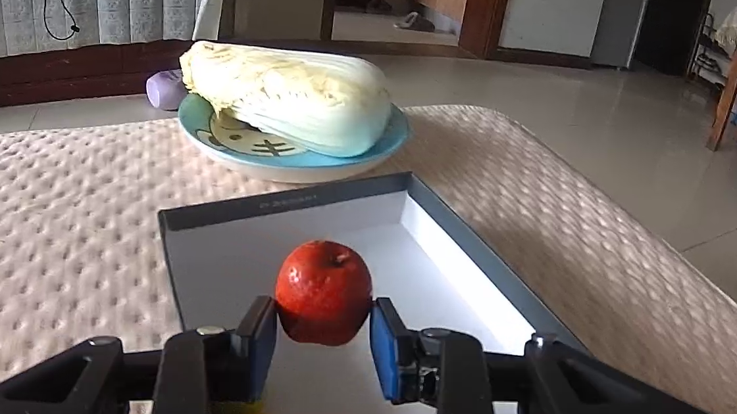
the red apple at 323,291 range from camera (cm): 14
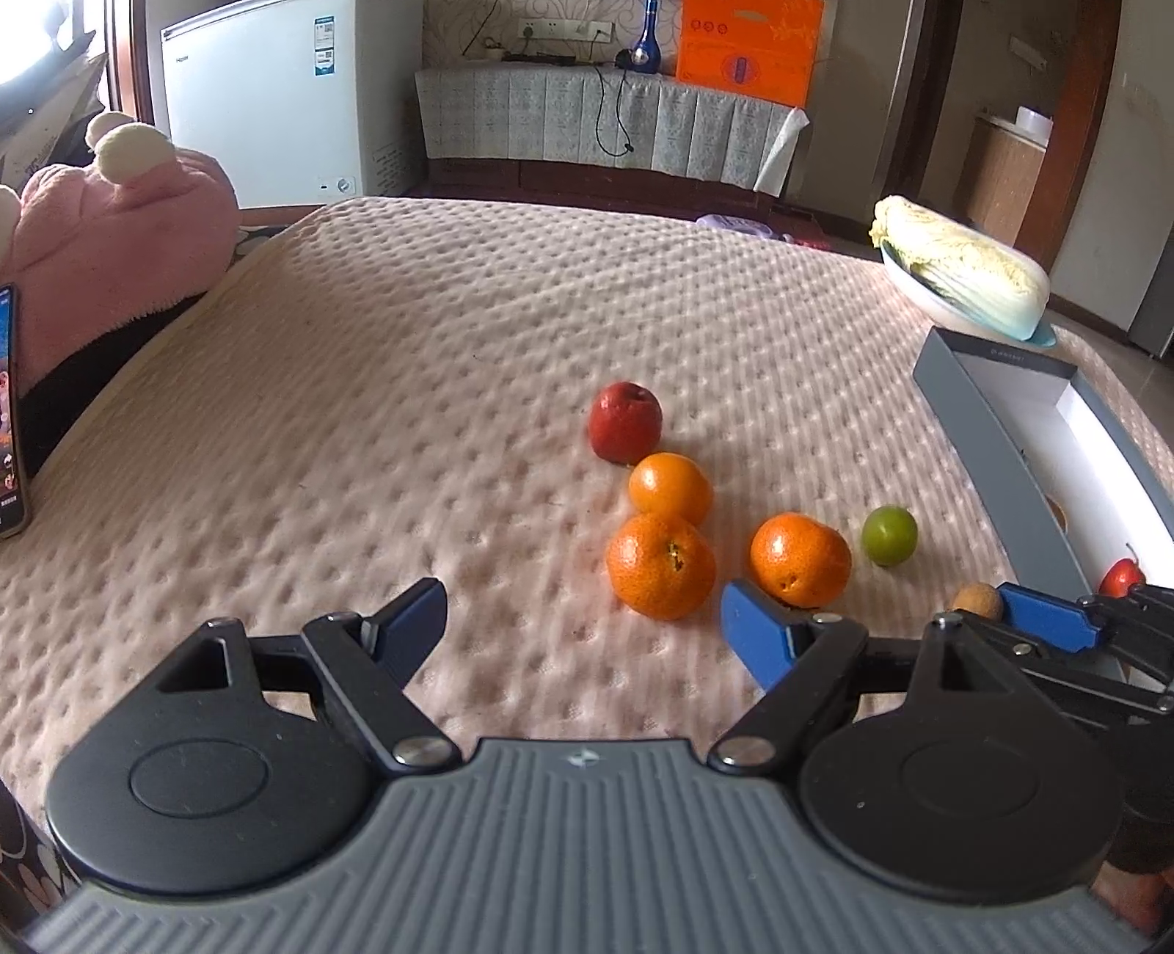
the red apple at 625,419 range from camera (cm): 23
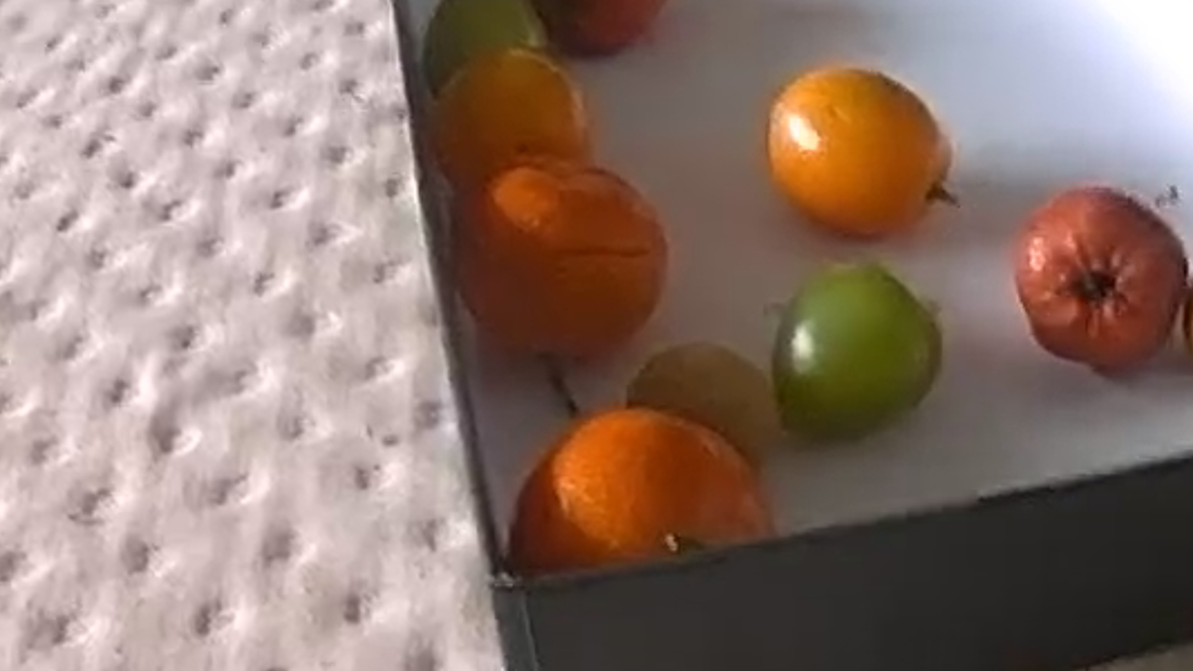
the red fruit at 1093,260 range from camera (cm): 29
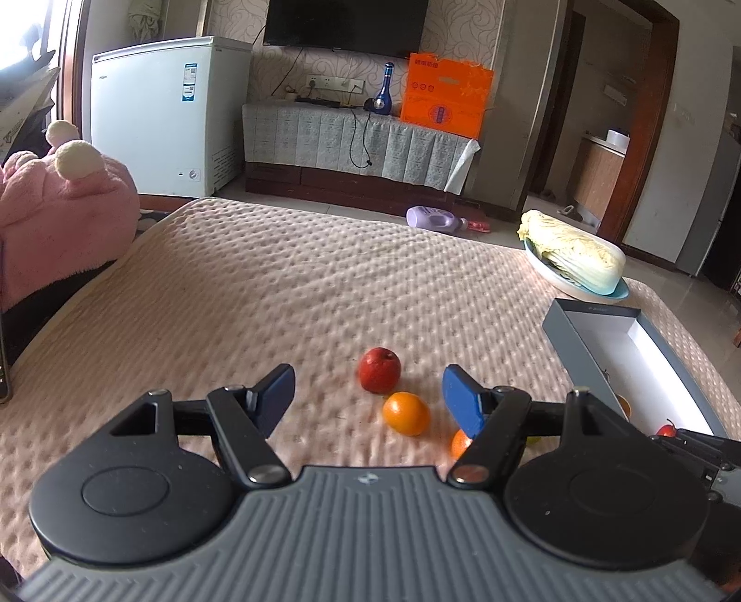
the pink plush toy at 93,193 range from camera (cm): 27
